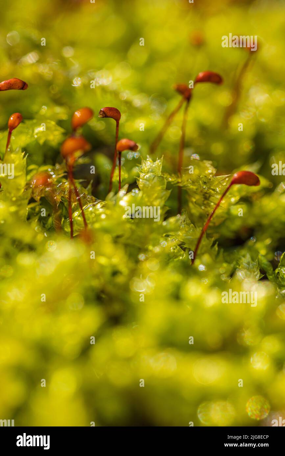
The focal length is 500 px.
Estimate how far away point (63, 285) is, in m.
0.034
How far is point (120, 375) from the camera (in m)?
0.030
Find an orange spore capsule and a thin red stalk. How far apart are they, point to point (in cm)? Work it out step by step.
Orange spore capsule: at (74, 146), depth ~ 3.3 cm
Thin red stalk: at (181, 155), depth ~ 4.7 cm
Offset in the image plane ~ 0.8 cm
Depth offset = 4.7 - 3.3 = 1.4 cm
Straight-line distance = sqrt(offset in the image plane**2 + depth offset**2) = sqrt(0.8**2 + 1.4**2) = 1.6 cm
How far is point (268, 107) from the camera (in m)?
0.052
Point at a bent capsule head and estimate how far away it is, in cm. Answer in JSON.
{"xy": [245, 178], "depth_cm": 3.7}
